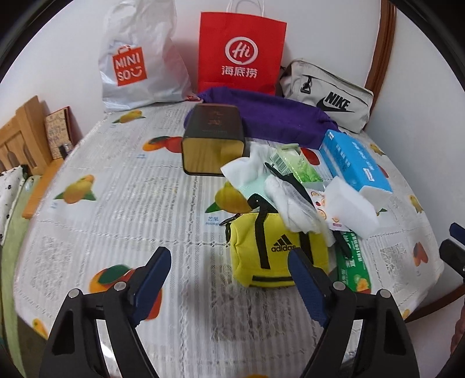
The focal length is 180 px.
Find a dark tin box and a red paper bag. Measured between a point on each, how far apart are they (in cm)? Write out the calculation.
Dark tin box: pixel (215, 140), depth ≈ 20.4 cm
Red paper bag: pixel (241, 51), depth ≈ 34.5 cm
Offset in the image plane ≈ 32.4 cm
Depth offset = 34.5 - 20.4 = 14.1 cm
Distance = √(offset in the image plane² + depth offset²) = √(32.4² + 14.1²) = 35.3 cm
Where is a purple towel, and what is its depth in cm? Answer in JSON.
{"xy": [270, 116], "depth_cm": 39.5}
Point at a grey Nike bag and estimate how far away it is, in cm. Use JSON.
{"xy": [328, 96], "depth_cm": 41.0}
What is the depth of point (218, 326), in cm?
13.0
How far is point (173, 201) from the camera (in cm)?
21.2
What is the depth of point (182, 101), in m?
0.42
